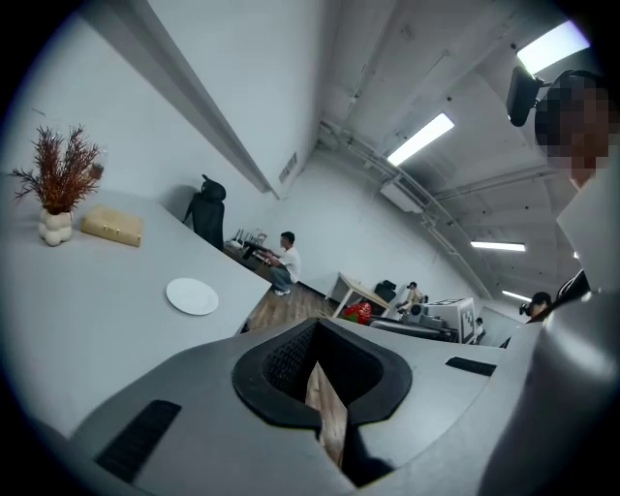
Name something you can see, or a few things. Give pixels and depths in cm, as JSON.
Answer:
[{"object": "white plate", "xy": [193, 294], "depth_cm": 34.0}, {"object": "strawberry", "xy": [359, 313], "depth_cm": 14.5}]

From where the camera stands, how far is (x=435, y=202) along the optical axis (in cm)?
230.7

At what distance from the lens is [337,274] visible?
3286mm

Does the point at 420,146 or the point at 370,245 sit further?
the point at 370,245

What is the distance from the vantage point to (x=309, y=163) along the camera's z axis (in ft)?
9.80

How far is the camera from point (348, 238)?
3208mm

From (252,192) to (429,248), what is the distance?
4352 millimetres

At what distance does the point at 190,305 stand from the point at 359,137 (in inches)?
125.08

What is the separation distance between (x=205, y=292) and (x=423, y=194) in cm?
342.9

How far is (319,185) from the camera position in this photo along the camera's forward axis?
3.05 meters

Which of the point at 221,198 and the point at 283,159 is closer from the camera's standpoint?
the point at 221,198

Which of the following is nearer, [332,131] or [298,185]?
[332,131]

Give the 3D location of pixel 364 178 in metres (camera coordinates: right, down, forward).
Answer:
(1.181, -1.583, 3.086)

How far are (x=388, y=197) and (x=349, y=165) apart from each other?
3.802 ft

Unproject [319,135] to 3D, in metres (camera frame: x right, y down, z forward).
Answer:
(0.121, -2.293, 2.557)

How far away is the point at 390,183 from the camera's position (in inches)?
100.29

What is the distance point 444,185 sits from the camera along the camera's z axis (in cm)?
216.6

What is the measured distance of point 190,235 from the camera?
2.110 ft
